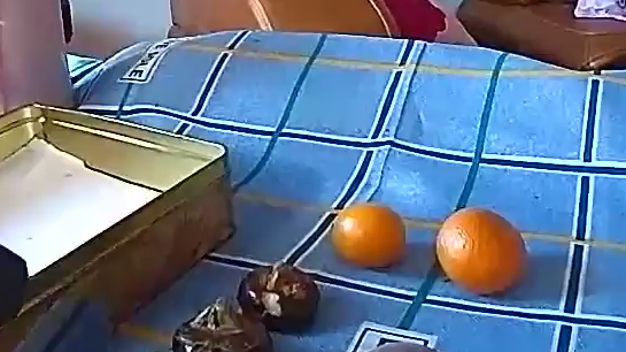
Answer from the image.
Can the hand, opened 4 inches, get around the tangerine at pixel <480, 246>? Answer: Yep
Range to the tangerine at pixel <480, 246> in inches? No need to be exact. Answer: Approximately 14 inches
